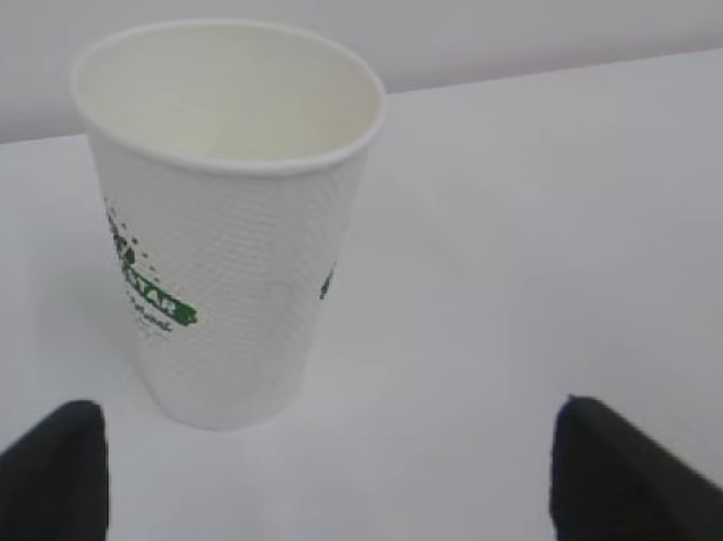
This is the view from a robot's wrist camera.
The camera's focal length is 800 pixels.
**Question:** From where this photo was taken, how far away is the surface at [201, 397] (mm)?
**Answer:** 256 mm

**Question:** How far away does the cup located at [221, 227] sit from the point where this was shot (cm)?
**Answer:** 20.1 cm

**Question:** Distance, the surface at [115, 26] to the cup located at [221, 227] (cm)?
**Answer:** 24.2 cm

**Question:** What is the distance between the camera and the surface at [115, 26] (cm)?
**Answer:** 39.6 cm

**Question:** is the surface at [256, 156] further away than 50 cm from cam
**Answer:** nope

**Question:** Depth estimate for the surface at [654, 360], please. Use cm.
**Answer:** 31.9 cm

